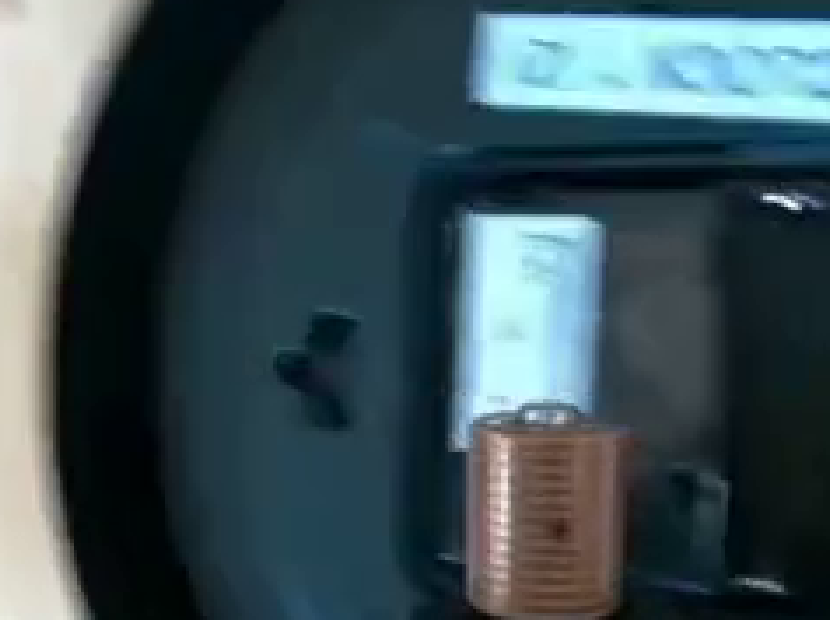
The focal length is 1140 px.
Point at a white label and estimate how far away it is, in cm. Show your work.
Pixel: (660, 57)
Edge pixels: (676, 114), (681, 19)
Span in pixels = sqrt((681 - 676)^2 + (114 - 19)^2) = 95 px
Physical span: about 1.4 cm
Depth = focal length * physical span / span in pixels = 1140 * 1.4 / 95 = 16.8 cm
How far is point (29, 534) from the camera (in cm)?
25.4
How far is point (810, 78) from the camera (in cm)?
16.3
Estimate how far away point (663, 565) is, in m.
0.168
